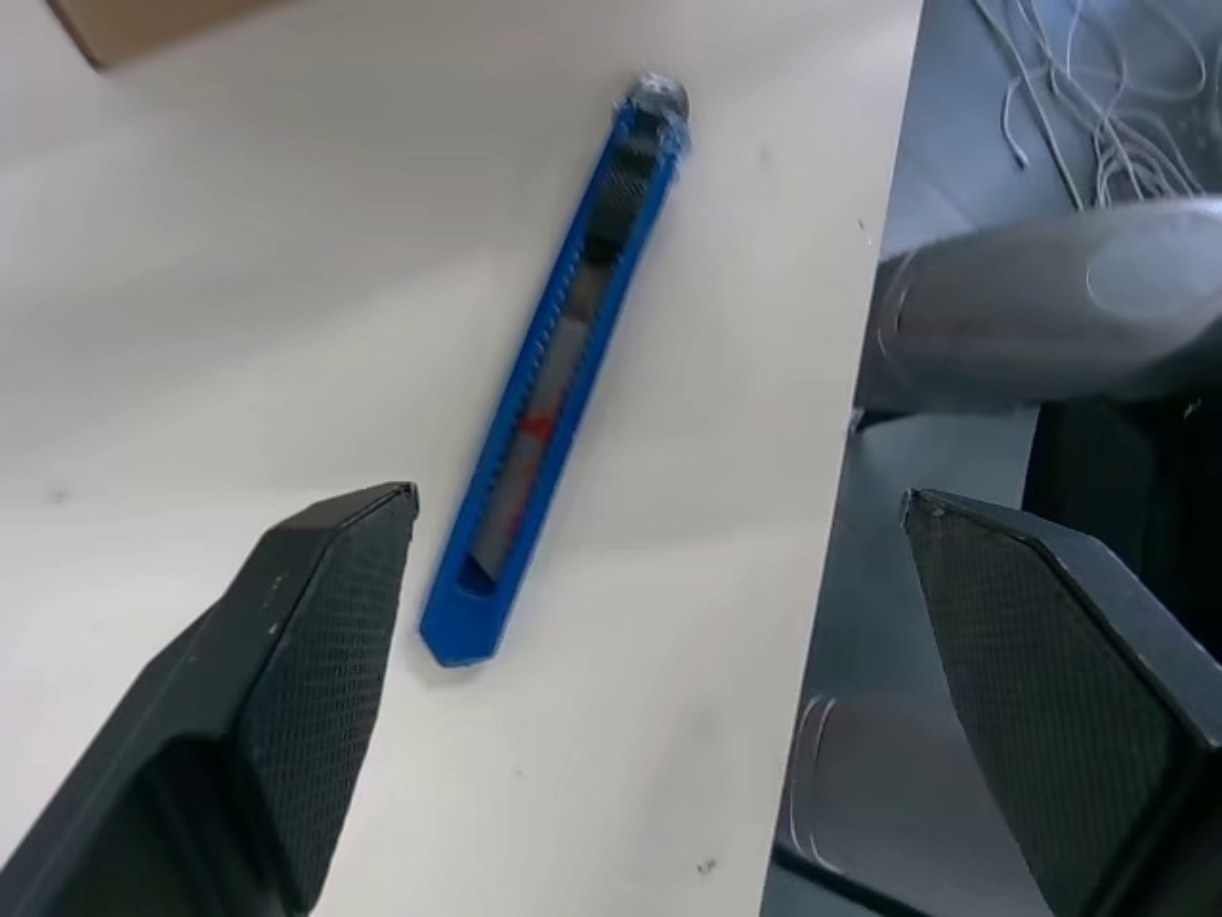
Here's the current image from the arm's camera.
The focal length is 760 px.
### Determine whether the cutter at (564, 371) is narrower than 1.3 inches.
yes

